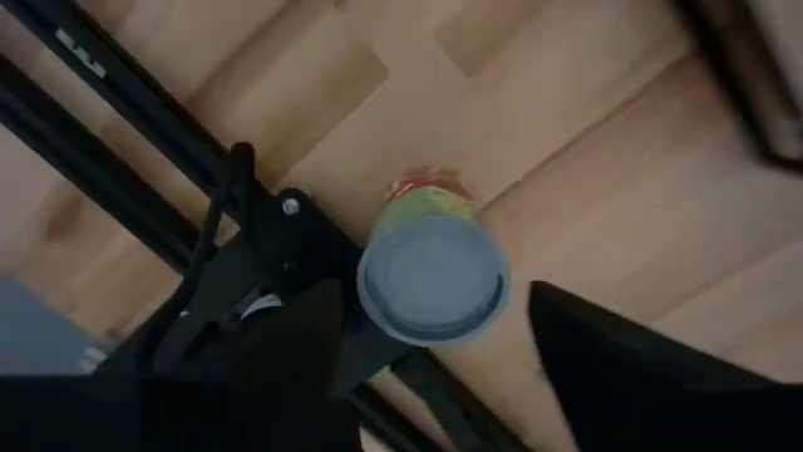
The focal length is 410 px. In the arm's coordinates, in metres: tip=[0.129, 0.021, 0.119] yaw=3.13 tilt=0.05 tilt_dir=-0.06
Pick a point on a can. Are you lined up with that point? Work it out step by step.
Can: pixel (433, 279)
Where the gripper would land: (436, 226)
Offset right in the image ~ -0.001 m
Offset up in the image ~ -0.027 m
Image right, in the arm's axes = (cos(yaw), sin(yaw)) = (cos(3.13), sin(3.13)) = (-1.000, 0.012)
Image up, in the arm's axes = (-sin(yaw), cos(yaw)) = (-0.012, -1.000)
Move = offset right * image right + offset up * image up = -0.001 * (-1.000, 0.012) + (-0.027) * (-0.012, -1.000) = (0.001, 0.027) m
Target = tip + move = (0.129, 0.021) + (0.001, 0.027) = (0.130, 0.048) m
Distance to move = sqrt(0.001**2 + 0.027**2) = 0.027 m
Lined up (within 0.02 m)? 0.027 >= 0.02, so no
